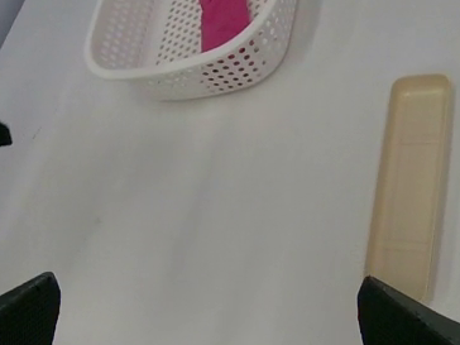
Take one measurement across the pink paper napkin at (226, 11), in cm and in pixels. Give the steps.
True size ~ 5.5 cm
Edges: (202, 14), (248, 10)
Apparent size = sqrt((248 - 202)**2 + (14 - 10)**2) = 46 px
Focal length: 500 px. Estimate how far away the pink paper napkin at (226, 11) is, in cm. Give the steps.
Depth = focal length * true size / apparent size = 500 * 5.5 / 46 = 59.8 cm
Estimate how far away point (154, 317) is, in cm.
48.1
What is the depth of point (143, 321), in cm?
48.6
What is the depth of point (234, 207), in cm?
48.1
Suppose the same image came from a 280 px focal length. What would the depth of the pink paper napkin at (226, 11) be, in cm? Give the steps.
Depth = focal length * true size / apparent size = 280 * 5.5 / 46 = 33.5 cm
